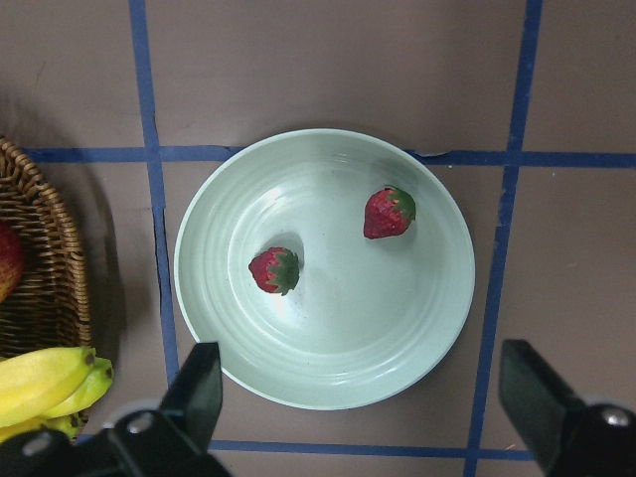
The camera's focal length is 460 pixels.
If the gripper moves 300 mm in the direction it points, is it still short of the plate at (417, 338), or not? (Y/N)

N

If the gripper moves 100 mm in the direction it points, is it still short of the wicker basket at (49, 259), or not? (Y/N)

Y

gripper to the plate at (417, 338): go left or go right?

Easy: right.

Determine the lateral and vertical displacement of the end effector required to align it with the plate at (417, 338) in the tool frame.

Move the gripper 50 mm to the right and 67 mm down.

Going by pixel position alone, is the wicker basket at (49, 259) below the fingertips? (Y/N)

N.

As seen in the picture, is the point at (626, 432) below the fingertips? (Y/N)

Y.

